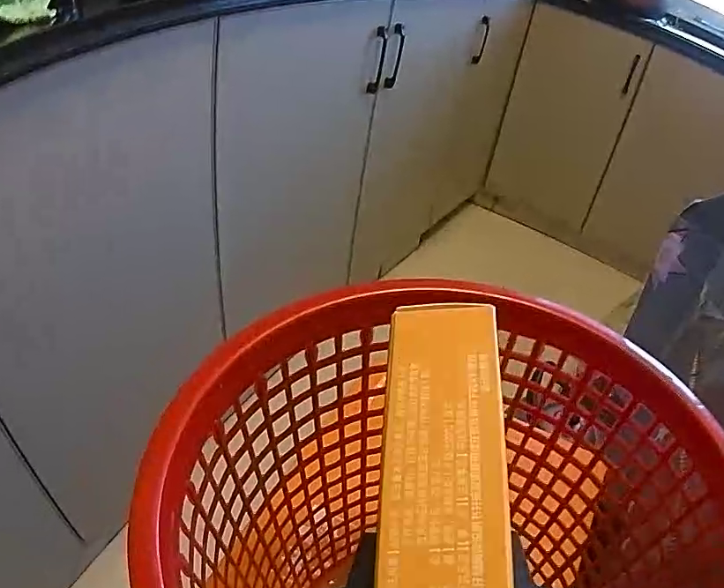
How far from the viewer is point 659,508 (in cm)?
17.9

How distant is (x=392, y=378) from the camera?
11.1 cm

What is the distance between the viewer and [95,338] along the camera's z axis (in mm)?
626

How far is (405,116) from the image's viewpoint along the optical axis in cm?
109.1

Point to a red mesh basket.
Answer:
[269,473]

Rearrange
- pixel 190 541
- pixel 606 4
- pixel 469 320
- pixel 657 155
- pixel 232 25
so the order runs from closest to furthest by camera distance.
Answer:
pixel 469 320
pixel 190 541
pixel 232 25
pixel 657 155
pixel 606 4

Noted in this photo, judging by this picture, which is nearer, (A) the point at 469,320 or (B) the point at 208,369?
(A) the point at 469,320

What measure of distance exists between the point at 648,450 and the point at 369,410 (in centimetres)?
12.1

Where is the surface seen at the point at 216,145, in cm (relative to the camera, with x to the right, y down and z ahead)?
(-19.4, -20.0, 68.3)

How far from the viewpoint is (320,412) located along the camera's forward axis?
0.223m

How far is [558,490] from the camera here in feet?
0.736

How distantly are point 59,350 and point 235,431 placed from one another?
1.646 feet

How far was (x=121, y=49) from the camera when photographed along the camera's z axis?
482 millimetres

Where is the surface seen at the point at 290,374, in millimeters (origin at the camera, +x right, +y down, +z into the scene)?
(-28, 31, 211)

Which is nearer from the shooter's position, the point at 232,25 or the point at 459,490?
the point at 459,490

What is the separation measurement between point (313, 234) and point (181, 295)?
0.327 m

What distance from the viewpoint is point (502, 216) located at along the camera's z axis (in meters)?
1.764

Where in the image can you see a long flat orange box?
(445, 529)

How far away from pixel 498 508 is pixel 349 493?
16.0cm
